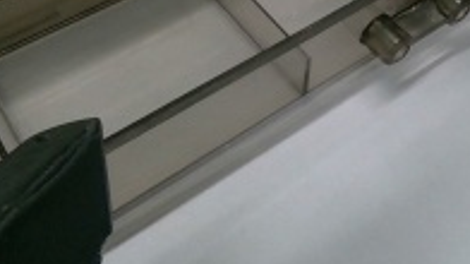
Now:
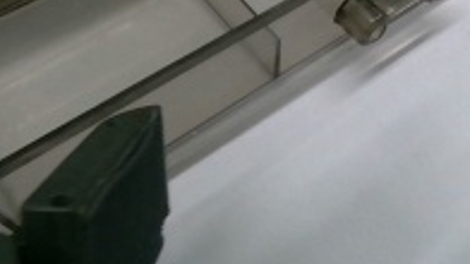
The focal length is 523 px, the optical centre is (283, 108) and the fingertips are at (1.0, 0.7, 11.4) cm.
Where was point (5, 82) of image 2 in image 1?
[46, 97]
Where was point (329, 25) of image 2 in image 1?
[356, 45]
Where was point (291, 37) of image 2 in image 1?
[320, 56]
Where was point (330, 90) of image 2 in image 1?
[358, 105]
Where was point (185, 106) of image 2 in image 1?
[218, 122]
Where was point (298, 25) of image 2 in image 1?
[326, 45]
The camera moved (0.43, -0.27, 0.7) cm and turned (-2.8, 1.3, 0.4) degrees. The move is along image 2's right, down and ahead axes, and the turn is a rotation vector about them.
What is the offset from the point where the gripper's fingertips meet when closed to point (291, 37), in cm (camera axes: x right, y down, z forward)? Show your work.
Same point in image 1: (320, 56)
Lens distortion: small
Corrected for the turn = (320, 56) rotated by (2.8, -1.3, -0.4) degrees = (308, 30)
Parallax in x = 308 - 291 = 17 px
Pixels from centre = 308 - 283 = 25 px
Depth = (focal length · move right - pixels from centre · move ahead) / parallax = (523 · 0.43 - 25 · 0.7) / 17 = (224.89 - 17.5) / 17 = 207.39 / 17 = 12.2 cm
Right of the camera = (x - centre x) · depth / focal length = (291 - 283) · 12.2 / 523 = 0.2 cm
Down from the camera = (y - centre y) · depth / focal length = (37 - 108) · 12.2 / 523 = -1.7 cm
From the fingertips = (right, down, depth) - fingertips = (0.2, -1.7, 12.2) - (1.0, 0.7, 11.4) = (-0.8, -2.4, 0.8) cm
Would the fingertips close on that exact spot? no
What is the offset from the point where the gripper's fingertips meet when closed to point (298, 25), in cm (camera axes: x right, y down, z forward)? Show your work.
Same point in image 1: (326, 45)
Lens distortion: small
Corrected for the turn = (326, 45) rotated by (2.8, -1.3, -0.4) degrees = (314, 19)
Parallax in x = 314 - 298 = 16 px
Pixels from centre = 314 - 283 = 31 px
Depth = (focal length · move right - pixels from centre · move ahead) / parallax = (523 · 0.43 - 31 · 0.7) / 16 = (224.89 - 21.7) / 16 = 203.19 / 16 = 12.7 cm
Right of the camera = (x - centre x) · depth / focal length = (298 - 283) · 12.7 / 523 = 0.4 cm
Down from the camera = (y - centre y) · depth / focal length = (25 - 108) · 12.7 / 523 = -2.0 cm
From the fingertips = (right, down, depth) - fingertips = (0.4, -2.0, 12.7) - (1.0, 0.7, 11.4) = (-0.6, -2.7, 1.3) cm
Would the fingertips close on that exact spot? no
